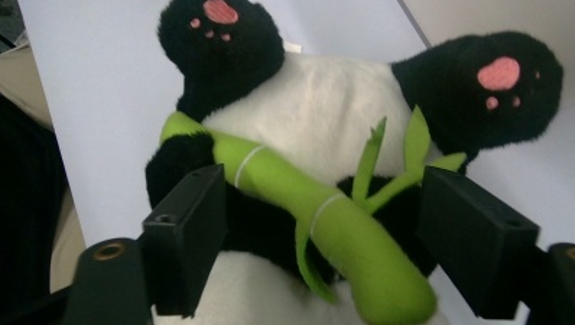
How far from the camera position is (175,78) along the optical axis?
0.846 feet

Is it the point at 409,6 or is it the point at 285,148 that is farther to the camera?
the point at 409,6

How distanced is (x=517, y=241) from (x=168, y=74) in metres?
0.26

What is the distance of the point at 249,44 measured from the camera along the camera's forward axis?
0.456ft

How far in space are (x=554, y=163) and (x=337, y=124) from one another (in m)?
0.18

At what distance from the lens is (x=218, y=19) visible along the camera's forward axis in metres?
0.14

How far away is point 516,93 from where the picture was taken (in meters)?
0.12

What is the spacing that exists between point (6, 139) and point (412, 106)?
413mm

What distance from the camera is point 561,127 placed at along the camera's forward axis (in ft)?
0.73

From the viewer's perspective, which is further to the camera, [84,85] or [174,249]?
[84,85]

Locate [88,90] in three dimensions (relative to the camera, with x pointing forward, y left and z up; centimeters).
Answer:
(25.8, 16.3, 5.9)

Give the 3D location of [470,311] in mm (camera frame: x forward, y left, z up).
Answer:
(194, -115, -94)

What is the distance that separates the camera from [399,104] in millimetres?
138

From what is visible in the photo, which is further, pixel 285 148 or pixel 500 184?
pixel 500 184

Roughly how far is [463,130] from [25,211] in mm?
400

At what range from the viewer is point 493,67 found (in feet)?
0.39

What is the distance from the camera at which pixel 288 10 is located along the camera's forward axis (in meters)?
0.27

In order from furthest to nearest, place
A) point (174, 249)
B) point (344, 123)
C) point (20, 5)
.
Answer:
point (20, 5)
point (344, 123)
point (174, 249)

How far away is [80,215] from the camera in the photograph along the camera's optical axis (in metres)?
0.23

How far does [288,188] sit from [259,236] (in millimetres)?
40

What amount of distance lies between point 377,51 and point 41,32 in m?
0.29

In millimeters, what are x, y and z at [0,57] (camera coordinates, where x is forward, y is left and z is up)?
(409, 371, 136)

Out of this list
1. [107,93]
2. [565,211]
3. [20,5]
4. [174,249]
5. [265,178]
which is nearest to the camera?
[174,249]
